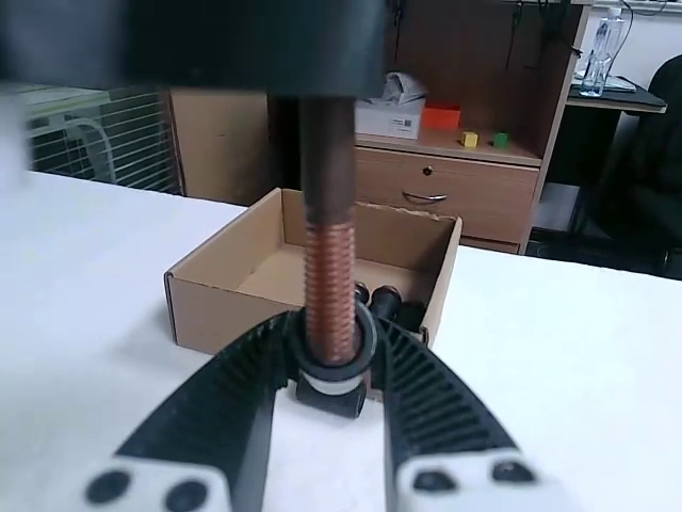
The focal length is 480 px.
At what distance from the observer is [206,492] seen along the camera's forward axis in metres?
0.078

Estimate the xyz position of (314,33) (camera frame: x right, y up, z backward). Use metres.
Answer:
(-0.006, 0.035, -0.077)

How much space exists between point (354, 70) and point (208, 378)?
0.072 metres

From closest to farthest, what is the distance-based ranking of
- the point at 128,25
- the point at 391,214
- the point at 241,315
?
the point at 128,25 → the point at 241,315 → the point at 391,214

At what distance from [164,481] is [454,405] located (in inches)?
2.19

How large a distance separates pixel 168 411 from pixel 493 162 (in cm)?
126.4

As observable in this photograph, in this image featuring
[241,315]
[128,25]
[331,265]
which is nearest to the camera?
[128,25]

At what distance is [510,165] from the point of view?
4.097ft

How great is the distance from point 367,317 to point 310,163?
1.77 inches

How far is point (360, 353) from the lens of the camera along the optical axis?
11.8cm

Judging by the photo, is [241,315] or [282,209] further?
[282,209]

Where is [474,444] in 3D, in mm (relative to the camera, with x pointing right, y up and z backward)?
(23, -35, -90)

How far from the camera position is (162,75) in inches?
3.09

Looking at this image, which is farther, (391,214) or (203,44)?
(391,214)

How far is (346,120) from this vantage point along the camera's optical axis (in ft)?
0.306

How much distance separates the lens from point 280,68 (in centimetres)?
7.7

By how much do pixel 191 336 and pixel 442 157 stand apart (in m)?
1.057

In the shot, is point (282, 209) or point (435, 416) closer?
point (435, 416)

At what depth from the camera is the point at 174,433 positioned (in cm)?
9.1

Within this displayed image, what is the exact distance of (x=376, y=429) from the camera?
0.923 feet

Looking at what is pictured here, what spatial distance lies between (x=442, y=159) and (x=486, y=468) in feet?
4.096

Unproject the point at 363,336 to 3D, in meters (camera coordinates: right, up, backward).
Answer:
(0.003, -0.020, -0.121)

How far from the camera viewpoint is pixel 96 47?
7.8cm
